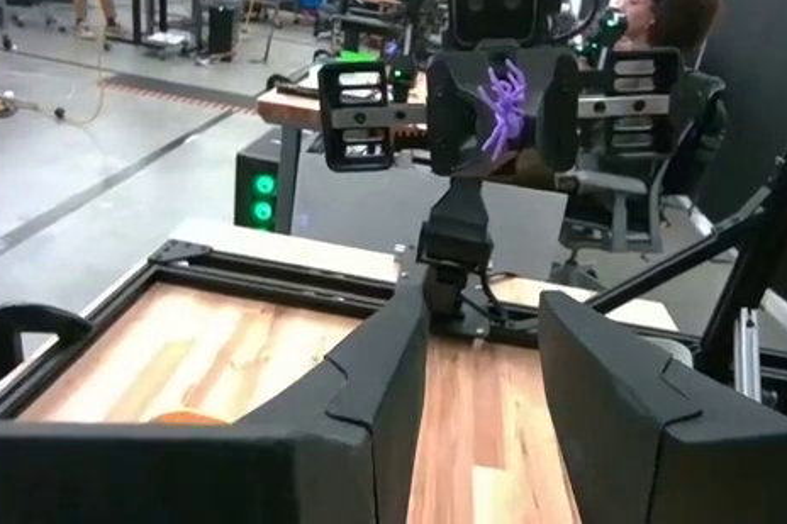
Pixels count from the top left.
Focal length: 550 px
(1) Along the gripper's own up/down axis, how far is the spider @ (497, 105) from the gripper's pointing line? No need to be exact.
Solution: Target offset 2 cm up.
(2) Tool tip moves 6 cm along its heading. Still short of the spider @ (497, 105) afterwards? (Y/N)
Solution: Y
(3) You're trying to reach the spider @ (497, 105). Move left or right?
Solution: From what I can see, right.
